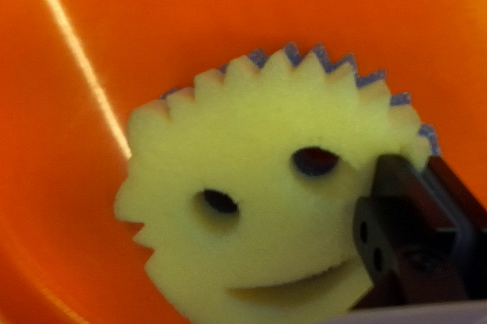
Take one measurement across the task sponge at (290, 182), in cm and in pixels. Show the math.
Real size ≈ 9.6 cm
Opposite edges: (147, 261), (417, 113)
Size in the image = sqrt((417 - 147)^2 + (261 - 113)^2) = 308 px
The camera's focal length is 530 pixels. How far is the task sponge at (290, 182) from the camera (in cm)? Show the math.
Depth = focal length * real size / size in the image = 530 * 9.6 / 308 = 16.5 cm
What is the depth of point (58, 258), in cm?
24.1
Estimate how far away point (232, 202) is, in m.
0.177
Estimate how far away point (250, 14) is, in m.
0.189
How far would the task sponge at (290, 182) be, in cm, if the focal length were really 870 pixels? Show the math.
Depth = focal length * real size / size in the image = 870 * 9.6 / 308 = 27.1 cm
